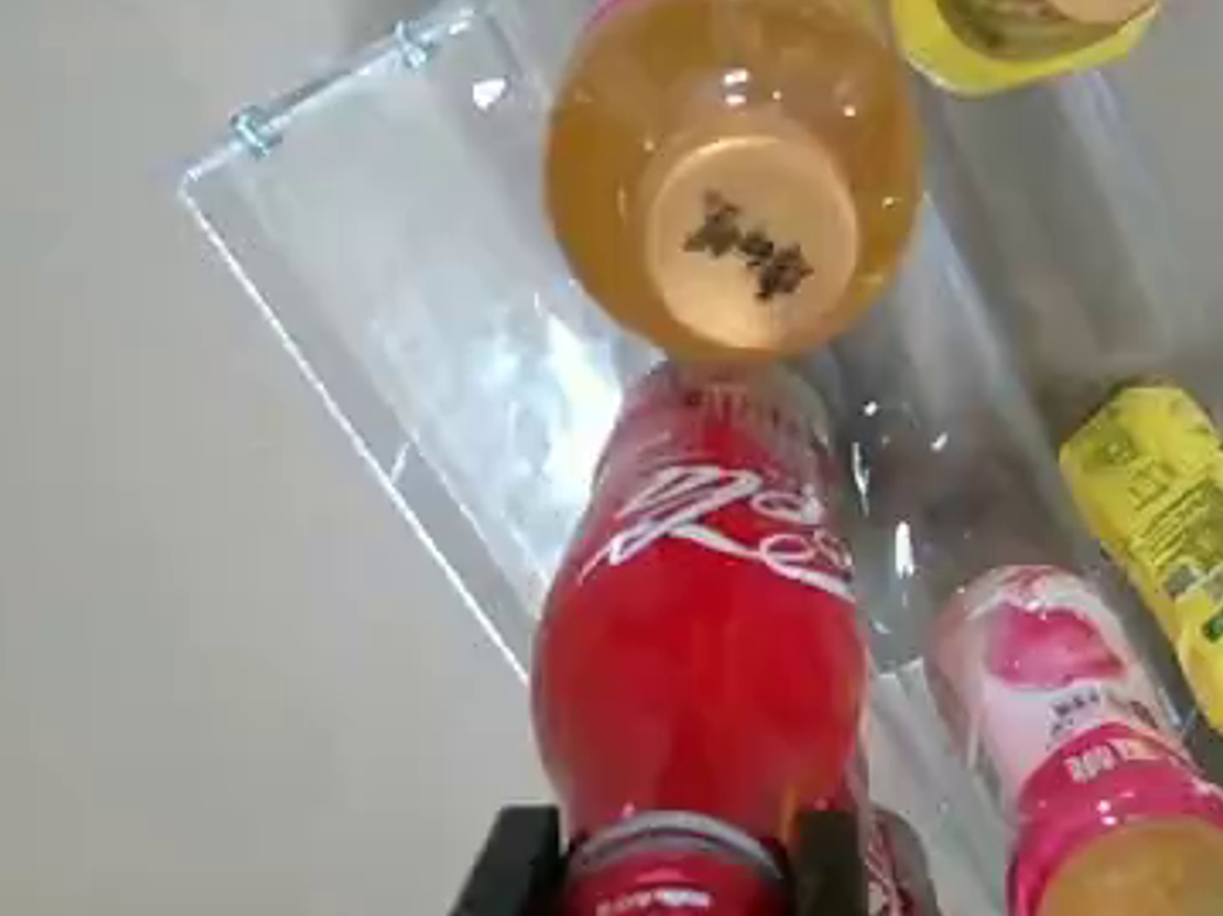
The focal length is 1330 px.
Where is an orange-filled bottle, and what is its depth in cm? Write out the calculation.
Position in the image: (1142, 880)
Edge pixels: (1014, 912), (1213, 788)
Size in pixels = √((1213 - 1014)² + (912 - 788)²) = 234 px
Real size ≈ 5.9 cm
Depth = focal length · real size / size in pixels = 1330 · 5.9 / 234 = 33.5 cm
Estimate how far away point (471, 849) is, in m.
0.571
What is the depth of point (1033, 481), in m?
0.516
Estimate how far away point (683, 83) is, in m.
0.197
